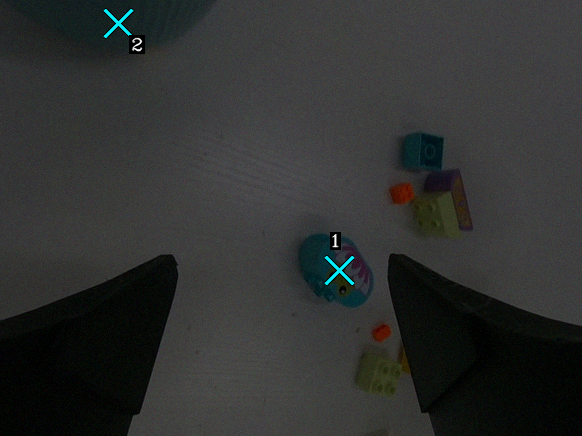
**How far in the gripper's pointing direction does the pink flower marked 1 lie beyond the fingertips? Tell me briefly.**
Looks like 0.063 m.

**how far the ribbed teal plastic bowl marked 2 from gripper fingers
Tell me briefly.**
About 0.143 m from the ribbed teal plastic bowl marked 2.

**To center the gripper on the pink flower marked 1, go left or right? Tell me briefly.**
Right, I think.

